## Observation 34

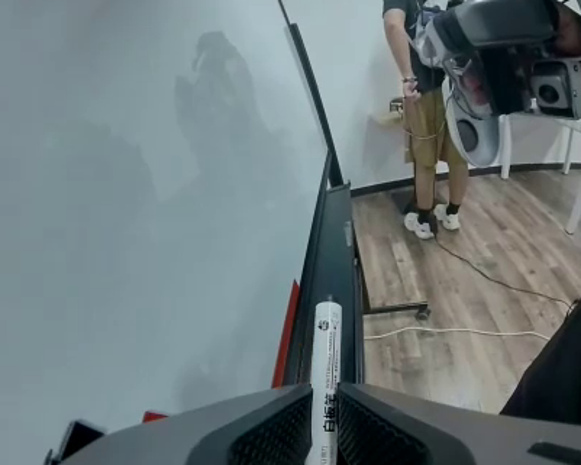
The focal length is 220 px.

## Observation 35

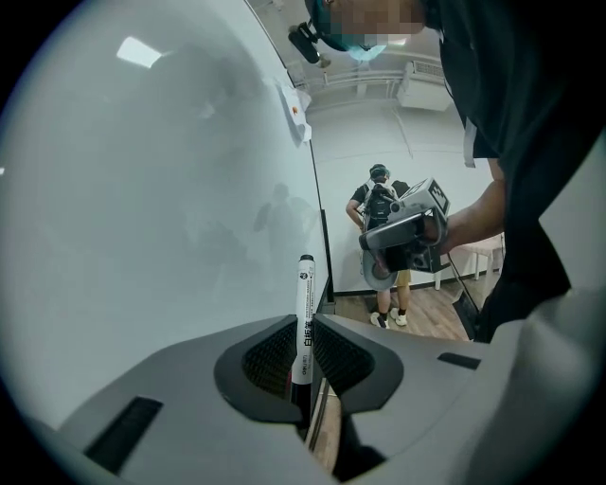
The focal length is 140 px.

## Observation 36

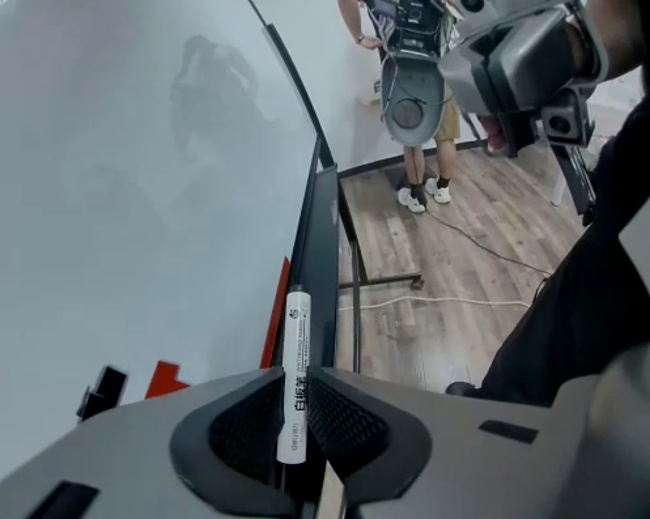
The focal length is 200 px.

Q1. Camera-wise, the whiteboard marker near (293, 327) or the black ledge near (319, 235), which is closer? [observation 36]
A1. whiteboard marker

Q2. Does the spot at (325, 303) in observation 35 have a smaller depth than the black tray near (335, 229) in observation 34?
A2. No

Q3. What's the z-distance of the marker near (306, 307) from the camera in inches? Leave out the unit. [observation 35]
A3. 4.1

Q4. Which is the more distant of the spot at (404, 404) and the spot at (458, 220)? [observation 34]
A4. spot at (458, 220)

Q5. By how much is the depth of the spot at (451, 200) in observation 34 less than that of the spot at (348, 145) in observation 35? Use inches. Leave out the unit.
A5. 21.4

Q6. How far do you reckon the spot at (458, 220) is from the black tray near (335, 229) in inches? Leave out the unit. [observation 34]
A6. 60.2

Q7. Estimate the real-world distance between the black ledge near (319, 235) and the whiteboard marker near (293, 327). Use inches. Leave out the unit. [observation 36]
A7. 6.0

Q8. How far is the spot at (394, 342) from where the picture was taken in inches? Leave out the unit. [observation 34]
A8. 34.3

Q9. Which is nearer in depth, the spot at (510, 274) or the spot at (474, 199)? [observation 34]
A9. spot at (510, 274)

